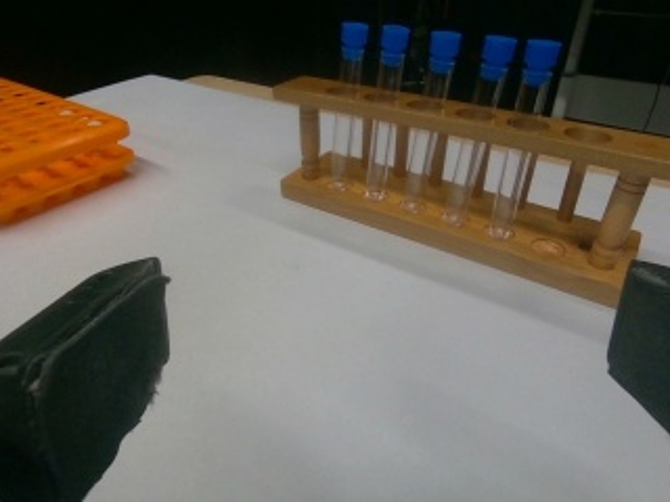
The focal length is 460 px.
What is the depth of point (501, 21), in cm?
164.3
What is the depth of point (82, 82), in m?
1.218
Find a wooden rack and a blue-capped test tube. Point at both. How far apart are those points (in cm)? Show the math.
Wooden rack: at (570, 252), depth ≈ 26.9 cm
Blue-capped test tube: at (444, 38), depth ≈ 24.6 cm
Gap in the image plane ≈ 14.1 cm
Depth gap = 26.9 − 24.6 = 2.3 cm
Distance = √(gap in the image plane² + depth gap²) = √(14.1² + 2.3²) = 14.3 cm
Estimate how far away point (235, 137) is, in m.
0.466
